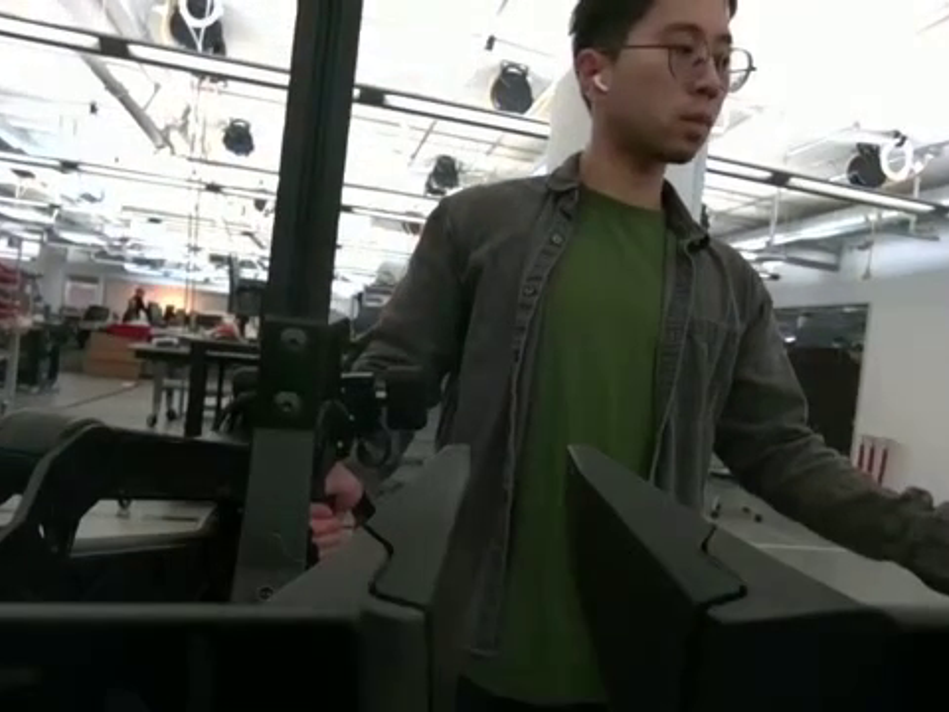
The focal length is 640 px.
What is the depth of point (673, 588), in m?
0.067
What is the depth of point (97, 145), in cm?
488.9
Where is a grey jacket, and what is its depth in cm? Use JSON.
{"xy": [459, 319], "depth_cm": 65.5}
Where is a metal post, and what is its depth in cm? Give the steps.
Position in the image: (297, 345)
Edges: (265, 297), (330, 304)
Size in the image = √((330 - 265)² + (304 - 297)²) = 65 px
Physical size ≈ 2.1 cm
Depth = focal length × physical size / size in the image = 640 × 2.1 / 65 = 20.7 cm
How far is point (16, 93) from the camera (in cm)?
465.2
